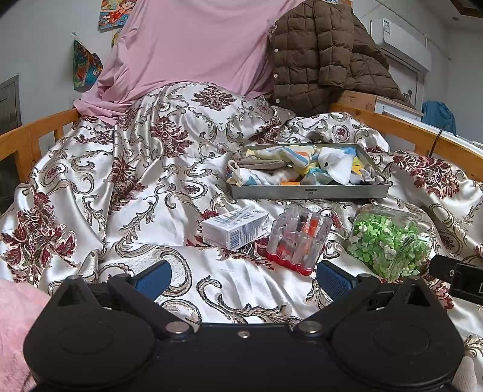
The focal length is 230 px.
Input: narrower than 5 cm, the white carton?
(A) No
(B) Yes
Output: (A) No
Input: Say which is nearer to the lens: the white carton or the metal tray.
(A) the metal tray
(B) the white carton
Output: (B) the white carton
